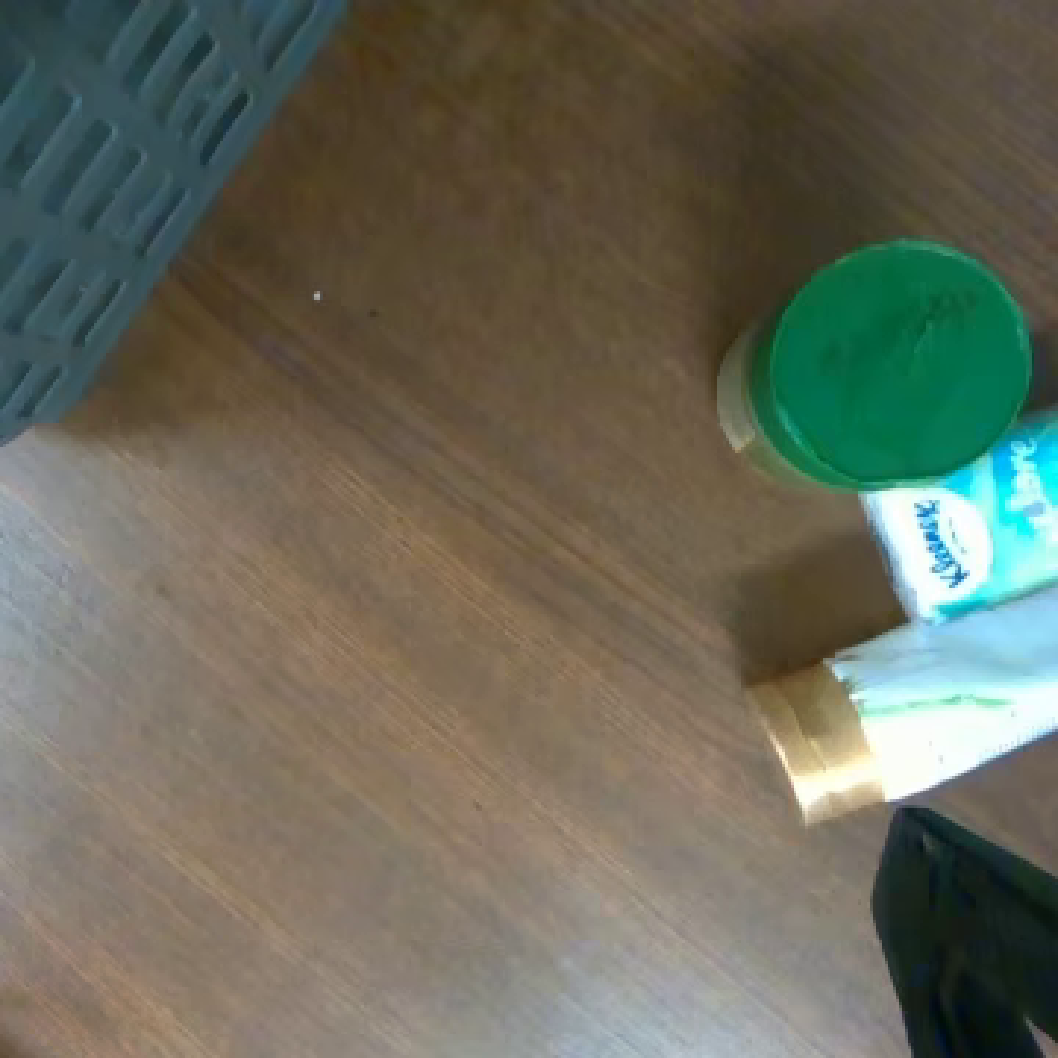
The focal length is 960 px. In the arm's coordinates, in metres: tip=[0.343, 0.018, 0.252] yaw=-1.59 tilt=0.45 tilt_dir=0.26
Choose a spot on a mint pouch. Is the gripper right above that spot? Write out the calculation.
Mint pouch: at (1041, 515)
Going straight down, the gripper lands at: (509, 609)
Gap right in the picture ≈ 0.167 m
Gap up in the picture ≈ 0.036 m
Picture right, in the arm's axes = (cos(yaw), sin(yaw)) = (cos(-1.59), sin(-1.59)) = (-0.019, -1.000)
Picture up, in the arm's axes = (-sin(yaw), cos(yaw)) = (1.000, -0.019)
Move = gap right × picture right + gap up × picture up = 0.167 × (-0.019, -1.000) + 0.036 × (1.000, -0.019) = (0.033, -0.168) m
Goal = tip + move = (0.343, 0.018) + (0.033, -0.168) = (0.376, -0.150) m
Length of the move = √(0.033² + (-0.168)²) = 0.171 m
Lined up (within 0.02 m)? 0.171 ≥ 0.02, so no
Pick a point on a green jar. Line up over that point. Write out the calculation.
Green jar: at (871, 386)
Going straight down, the gripper lands at: (509, 609)
Gap right in the picture ≈ 0.099 m
Gap up in the picture ≈ 0.070 m
Picture right, in the arm's axes = (cos(yaw), sin(yaw)) = (cos(-1.59), sin(-1.59)) = (-0.019, -1.000)
Picture up, in the arm's axes = (-sin(yaw), cos(yaw)) = (1.000, -0.019)
Move = gap right × picture right + gap up × picture up = 0.099 × (-0.019, -1.000) + 0.070 × (1.000, -0.019) = (0.068, -0.100) m
Goal = tip + move = (0.343, 0.018) + (0.068, -0.100) = (0.411, -0.082) m
Length of the move = √(0.068² + (-0.100)²) = 0.121 m
Lined up before the move (within 0.02 m)? 0.121 ≥ 0.02, so no
